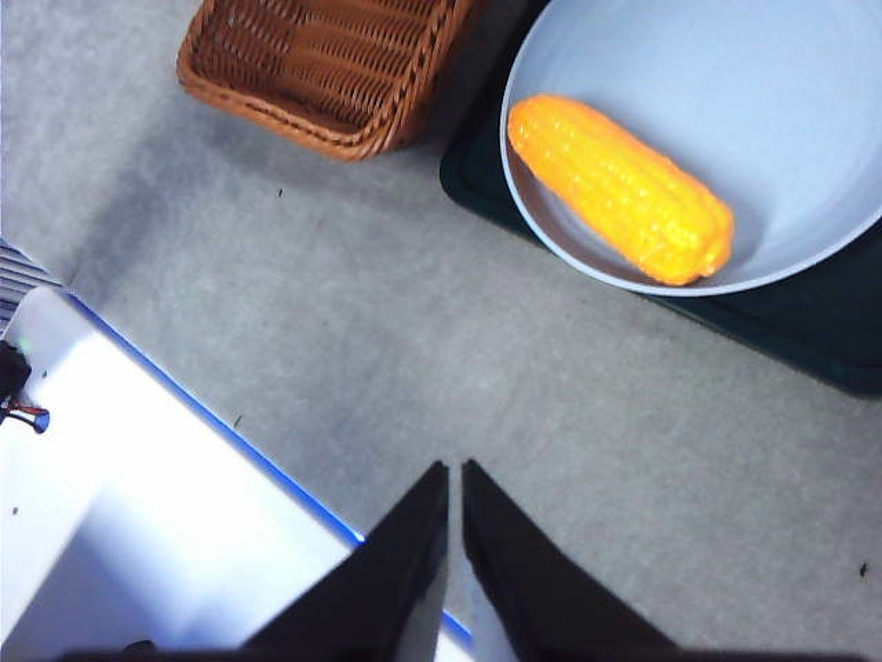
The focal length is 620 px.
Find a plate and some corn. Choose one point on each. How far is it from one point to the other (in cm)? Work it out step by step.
Plate: pixel (772, 84), depth ≈ 30.6 cm
Corn: pixel (620, 189), depth ≈ 28.9 cm
Offset across the image ≈ 9.6 cm
Depth offset = 30.6 - 28.9 = 1.7 cm
Straight-line distance = √(offset across the image² + depth offset²) = √(9.6² + 1.7²) = 9.7 cm
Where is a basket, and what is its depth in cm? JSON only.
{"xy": [324, 61], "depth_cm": 43.5}
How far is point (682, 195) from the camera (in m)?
0.278
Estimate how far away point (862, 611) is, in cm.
25.4
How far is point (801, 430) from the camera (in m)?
0.276
